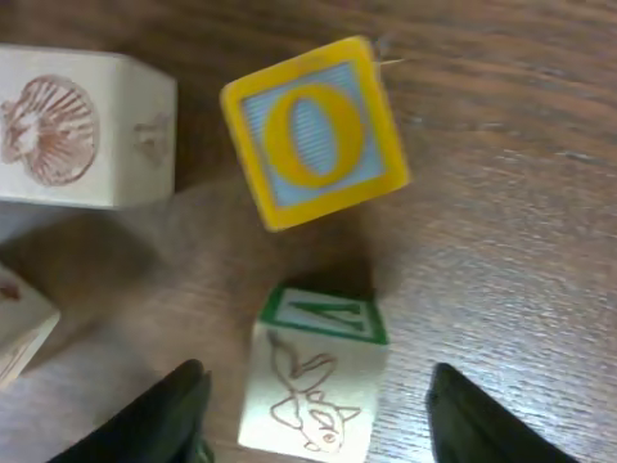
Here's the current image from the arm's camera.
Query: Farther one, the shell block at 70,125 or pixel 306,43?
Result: pixel 306,43
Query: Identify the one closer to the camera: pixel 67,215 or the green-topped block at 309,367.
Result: the green-topped block at 309,367
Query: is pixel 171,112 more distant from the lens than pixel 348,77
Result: yes
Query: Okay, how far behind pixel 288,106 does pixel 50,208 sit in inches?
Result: 1.5 inches
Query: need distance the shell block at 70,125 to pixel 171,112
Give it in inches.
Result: 1.1 inches
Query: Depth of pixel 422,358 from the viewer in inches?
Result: 4.7 inches
